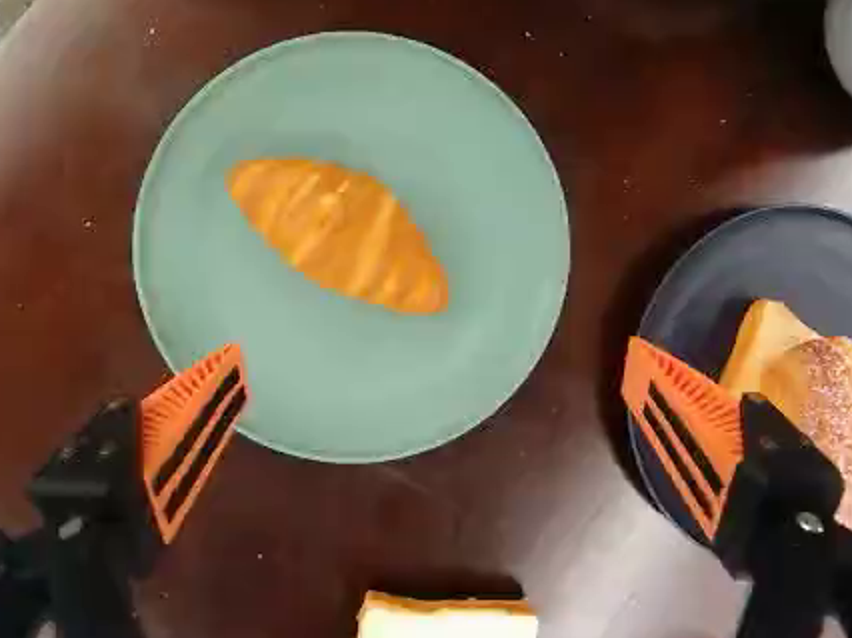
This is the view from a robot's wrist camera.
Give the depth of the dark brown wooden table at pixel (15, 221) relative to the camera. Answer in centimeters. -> 27.4
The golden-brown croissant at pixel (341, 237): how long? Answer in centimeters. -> 13.3
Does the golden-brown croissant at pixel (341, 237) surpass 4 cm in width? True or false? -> True
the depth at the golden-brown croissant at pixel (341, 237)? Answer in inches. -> 10.1
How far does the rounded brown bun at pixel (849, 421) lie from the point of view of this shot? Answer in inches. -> 10.7
